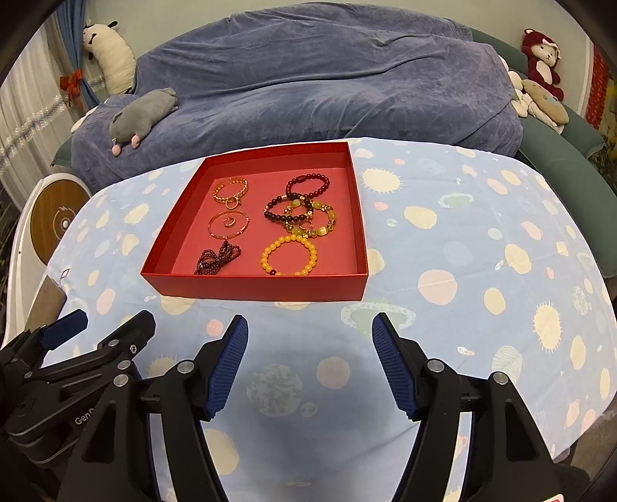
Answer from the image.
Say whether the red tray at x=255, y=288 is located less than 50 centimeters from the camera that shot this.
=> yes
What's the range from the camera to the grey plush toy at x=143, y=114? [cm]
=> Approximately 74.2 centimeters.
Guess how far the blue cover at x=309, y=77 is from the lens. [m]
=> It's about 0.904 meters away.
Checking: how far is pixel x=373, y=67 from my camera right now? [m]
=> It's 0.859 meters away.
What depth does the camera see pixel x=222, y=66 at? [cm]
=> Estimated at 88.1 centimeters.
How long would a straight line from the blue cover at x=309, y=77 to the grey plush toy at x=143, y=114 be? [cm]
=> roughly 80.3 centimeters
